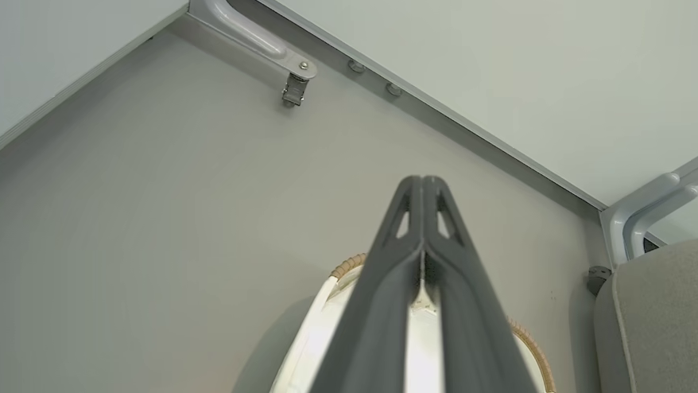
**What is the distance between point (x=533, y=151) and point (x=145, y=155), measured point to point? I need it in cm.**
Approximately 67.7 centimetres.

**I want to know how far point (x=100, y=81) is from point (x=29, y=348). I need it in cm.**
Approximately 34.5 centimetres.

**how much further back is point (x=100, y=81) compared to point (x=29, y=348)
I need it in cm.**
Approximately 16.4 centimetres.

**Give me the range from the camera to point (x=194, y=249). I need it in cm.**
Approximately 50.8 centimetres.

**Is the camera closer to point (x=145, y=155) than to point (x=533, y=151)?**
Yes.

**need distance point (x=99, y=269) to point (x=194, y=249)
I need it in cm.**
Approximately 9.4 centimetres.

